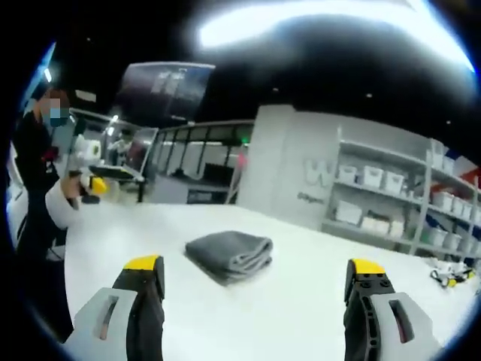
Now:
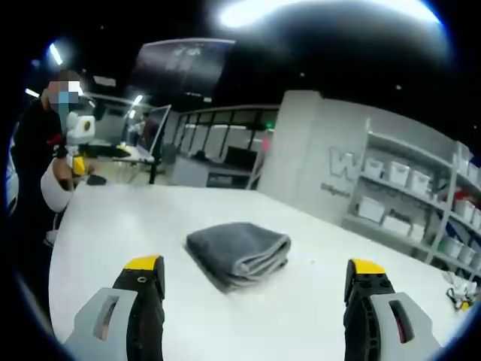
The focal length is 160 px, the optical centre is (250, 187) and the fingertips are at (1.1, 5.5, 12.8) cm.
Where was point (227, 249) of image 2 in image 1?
[221, 250]
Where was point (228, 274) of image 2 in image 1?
[225, 269]
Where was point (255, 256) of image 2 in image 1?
[245, 255]
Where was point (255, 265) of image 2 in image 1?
[245, 262]
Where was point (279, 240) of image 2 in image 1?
[263, 241]
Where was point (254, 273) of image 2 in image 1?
[245, 268]
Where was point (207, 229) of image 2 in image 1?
[202, 238]
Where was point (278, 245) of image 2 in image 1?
[262, 246]
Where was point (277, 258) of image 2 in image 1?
[262, 256]
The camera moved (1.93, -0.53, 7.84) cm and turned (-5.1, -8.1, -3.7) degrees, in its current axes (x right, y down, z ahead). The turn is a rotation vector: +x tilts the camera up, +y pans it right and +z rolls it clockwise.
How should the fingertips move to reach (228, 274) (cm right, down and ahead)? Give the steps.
In image 1: (225, 269)
Lens distortion: noticeable, but triangulation still works here
Corrected for the turn = (225, 269) rotated by (5.1, 8.1, 3.7) degrees = (244, 250)
Parallax in y = 250 - 274 = -24 px
Pixels from centre = 250 - 187 = 63 px
Depth = (focal length * move down - pixels from centre * move ahead) / parallax = (160 * (-0.53) - 63 * 7.84) / (-24) = (-84.8 - 493.92) / (-24) = -578.72 / (-24) = 24.1 cm
Right of the camera ≈ -3.8 cm
Down from the camera ≈ 14.7 cm
From the fingertips = (right, down, depth) - fingertips = (-3.8, 14.7, 24.1) - (1.1, 5.5, 12.8) = (-4.9, 9.2, 11.3) cm
Between the fingers? no
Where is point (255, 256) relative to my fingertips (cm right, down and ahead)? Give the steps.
In image 1: (245, 255)
Lens distortion: small
Corrected for the turn = (245, 255) rotated by (5.1, 8.1, 3.7) degrees = (264, 239)
Parallax in y = 239 - 256 = -17 px
Pixels from centre = 239 - 187 = 52 px
Depth = (focal length * move down - pixels from centre * move ahead) / parallax = (160 * (-0.53) - 52 * 7.84) / (-17) = (-84.8 - 407.68) / (-17) = -492.48 / (-17) = 29.0 cm
Right of the camera ≈ 1.0 cm
Down from the camera ≈ 13.5 cm
From the fingertips = (right, down, depth) - fingertips = (1.0, 13.5, 29.0) - (1.1, 5.5, 12.8) = (-0.1, 8.0, 16.2) cm
Between the fingers? no
